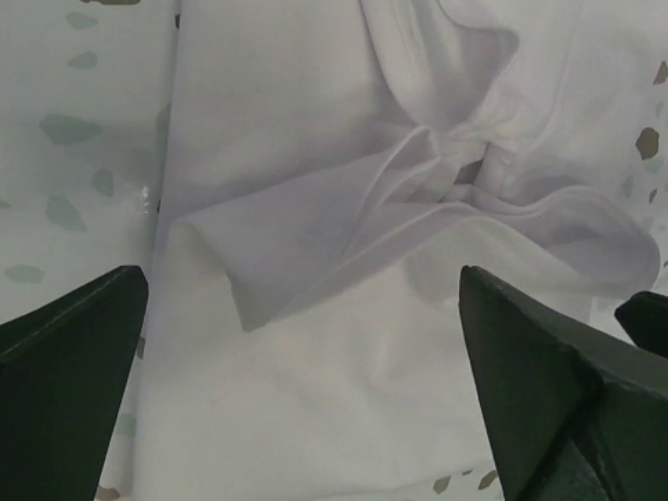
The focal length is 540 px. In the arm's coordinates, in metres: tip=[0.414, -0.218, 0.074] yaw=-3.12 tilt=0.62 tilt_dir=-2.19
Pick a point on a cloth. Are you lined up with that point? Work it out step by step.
Cloth: at (408, 36)
Where the gripper would land, going straight down: (273, 241)
Gap right in the picture ≈ 0.065 m
Gap up in the picture ≈ 0.058 m
Picture right, in the arm's axes = (cos(yaw), sin(yaw)) = (cos(-3.12), sin(-3.12)) = (-1.000, -0.022)
Picture up, in the arm's axes = (-sin(yaw), cos(yaw)) = (0.022, -1.000)
Move = gap right × picture right + gap up × picture up = 0.065 × (-1.000, -0.022) + 0.058 × (0.022, -1.000) = (-0.064, -0.059) m
Goal = tip + move = (0.414, -0.218) + (-0.064, -0.059) = (0.350, -0.277) m
Distance to move = √((-0.064)² + (-0.059)²) = 0.087 m
Lined up (within 0.02 m)? 0.087 ≥ 0.02, so no
